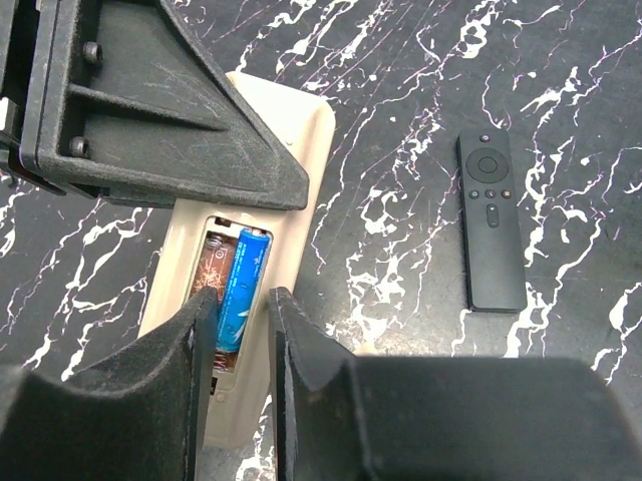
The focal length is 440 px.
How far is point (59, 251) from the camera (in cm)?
40.4
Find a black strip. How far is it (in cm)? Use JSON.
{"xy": [492, 220], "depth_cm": 33.1}
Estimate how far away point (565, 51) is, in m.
0.379
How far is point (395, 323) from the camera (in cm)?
33.3
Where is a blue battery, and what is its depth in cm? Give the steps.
Position in the image: (241, 281)
Edges: (223, 352), (255, 234)
Span in the image = √((255 - 223)² + (352 - 234)²) = 122 px
Physical span ≈ 4.1 cm
Distance = focal length × physical span / span in the image = 440 × 4.1 / 122 = 14.8 cm
